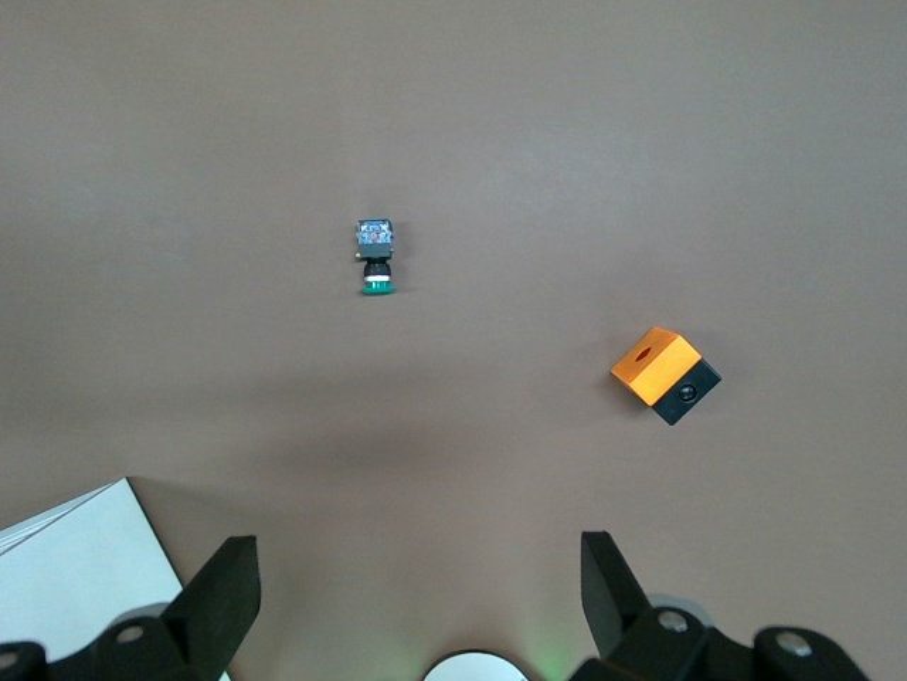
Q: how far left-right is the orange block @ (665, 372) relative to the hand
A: Right: 22.4 centimeters.
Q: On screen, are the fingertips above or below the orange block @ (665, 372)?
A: Below.
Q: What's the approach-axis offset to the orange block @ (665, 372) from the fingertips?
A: ~38.6 centimeters.
